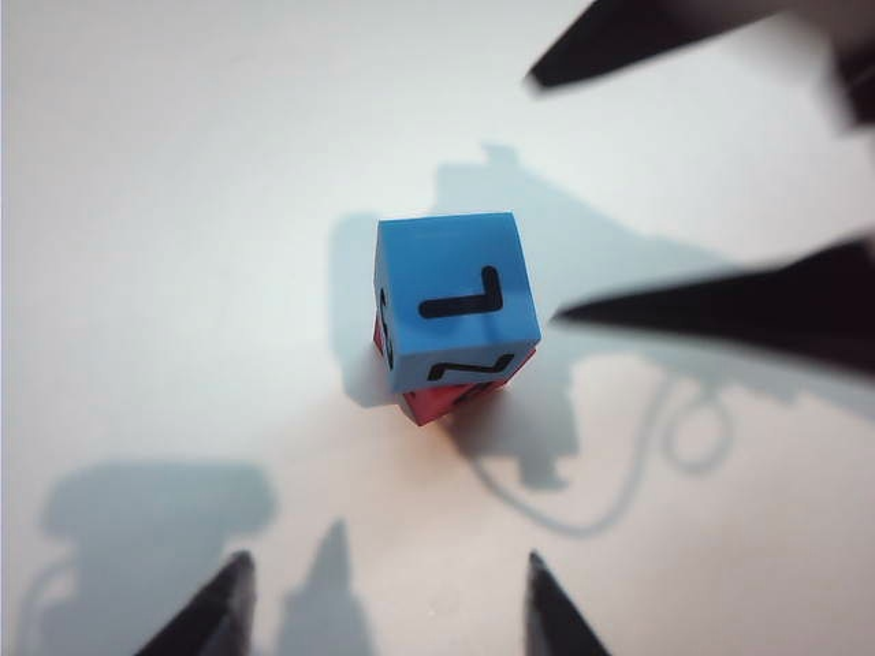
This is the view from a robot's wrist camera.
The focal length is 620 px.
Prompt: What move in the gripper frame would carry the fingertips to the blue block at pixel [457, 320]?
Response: Right by 0.4 in; down by 0.8 in; forward by 4.8 in.

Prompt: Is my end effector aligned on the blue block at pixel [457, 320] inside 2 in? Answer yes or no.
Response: Yes.

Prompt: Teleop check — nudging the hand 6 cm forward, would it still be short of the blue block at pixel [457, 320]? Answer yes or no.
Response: Yes.

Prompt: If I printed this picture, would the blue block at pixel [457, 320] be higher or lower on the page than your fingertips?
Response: Higher.

